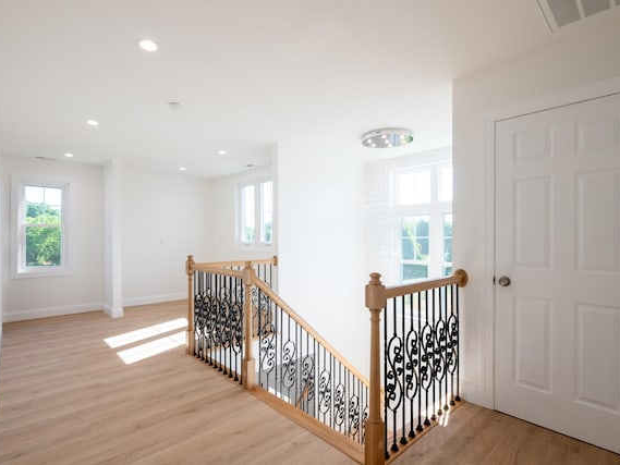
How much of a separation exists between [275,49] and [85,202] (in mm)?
5086

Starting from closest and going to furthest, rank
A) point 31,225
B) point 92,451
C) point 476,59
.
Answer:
point 92,451
point 476,59
point 31,225

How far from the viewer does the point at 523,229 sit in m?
2.40

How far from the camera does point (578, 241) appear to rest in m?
2.19

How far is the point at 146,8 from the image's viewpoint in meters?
1.84

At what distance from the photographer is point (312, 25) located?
80.2 inches

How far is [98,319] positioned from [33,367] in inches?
75.6

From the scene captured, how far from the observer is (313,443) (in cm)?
211

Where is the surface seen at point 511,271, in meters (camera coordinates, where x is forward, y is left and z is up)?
(2.45, -1.46, -0.28)

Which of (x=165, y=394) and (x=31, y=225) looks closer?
(x=165, y=394)

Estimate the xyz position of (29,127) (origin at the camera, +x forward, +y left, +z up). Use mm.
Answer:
(3743, 3255, 1215)

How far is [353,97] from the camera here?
10.0 feet

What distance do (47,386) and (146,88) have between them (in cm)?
280

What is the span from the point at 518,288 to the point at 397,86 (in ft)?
6.10

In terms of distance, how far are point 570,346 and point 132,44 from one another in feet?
11.4

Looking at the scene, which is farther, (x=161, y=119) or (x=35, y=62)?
(x=161, y=119)

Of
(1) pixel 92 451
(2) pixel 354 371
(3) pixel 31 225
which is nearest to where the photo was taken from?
(1) pixel 92 451

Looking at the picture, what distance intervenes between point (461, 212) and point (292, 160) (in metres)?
2.50

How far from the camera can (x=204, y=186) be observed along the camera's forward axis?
7248 millimetres

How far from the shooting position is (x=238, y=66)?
2479 millimetres

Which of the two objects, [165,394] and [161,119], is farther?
[161,119]

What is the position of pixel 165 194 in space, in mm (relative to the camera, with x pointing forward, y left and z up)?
(6672, 2967, 780)

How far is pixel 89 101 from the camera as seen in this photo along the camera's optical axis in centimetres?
304
